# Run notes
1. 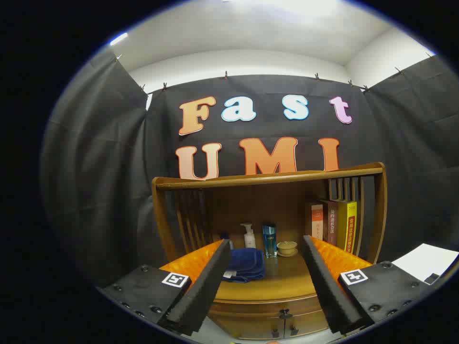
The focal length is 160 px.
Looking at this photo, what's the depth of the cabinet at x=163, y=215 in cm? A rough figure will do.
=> 32 centimetres.
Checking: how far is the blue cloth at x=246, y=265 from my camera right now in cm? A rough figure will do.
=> 42 centimetres.
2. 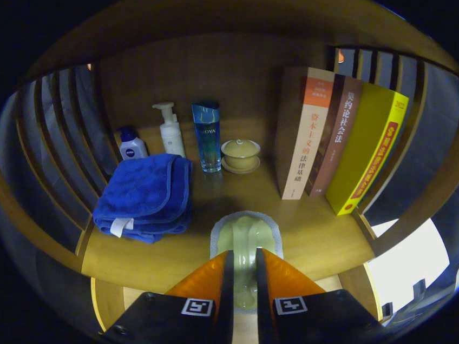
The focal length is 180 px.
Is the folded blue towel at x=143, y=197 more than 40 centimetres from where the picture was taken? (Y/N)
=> N.
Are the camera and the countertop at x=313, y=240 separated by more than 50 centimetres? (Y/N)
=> N.
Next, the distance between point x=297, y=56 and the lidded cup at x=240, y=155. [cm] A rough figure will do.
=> 29 centimetres.
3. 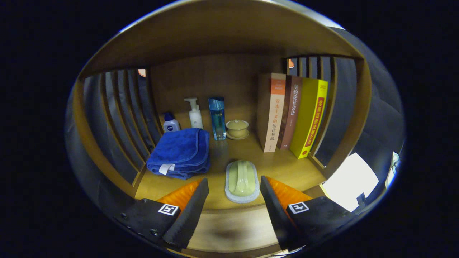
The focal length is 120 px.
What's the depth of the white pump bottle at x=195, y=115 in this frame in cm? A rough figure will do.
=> 40 centimetres.
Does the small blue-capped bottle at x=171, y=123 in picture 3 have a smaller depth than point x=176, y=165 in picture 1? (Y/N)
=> Y.
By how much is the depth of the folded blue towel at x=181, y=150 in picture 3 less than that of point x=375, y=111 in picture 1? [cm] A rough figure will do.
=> 57 centimetres.
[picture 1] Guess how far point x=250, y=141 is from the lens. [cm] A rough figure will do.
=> 91 centimetres.
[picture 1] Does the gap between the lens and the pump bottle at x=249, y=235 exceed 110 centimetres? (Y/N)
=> N.
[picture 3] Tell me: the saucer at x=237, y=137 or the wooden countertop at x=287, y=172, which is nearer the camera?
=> The wooden countertop.
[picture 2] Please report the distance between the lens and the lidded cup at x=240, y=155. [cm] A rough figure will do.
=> 36 centimetres.
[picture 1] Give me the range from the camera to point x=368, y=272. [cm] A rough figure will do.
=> 4 centimetres.
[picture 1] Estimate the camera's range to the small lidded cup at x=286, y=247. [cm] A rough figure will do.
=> 51 centimetres.
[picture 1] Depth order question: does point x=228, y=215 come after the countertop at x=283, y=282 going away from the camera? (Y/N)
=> Y.
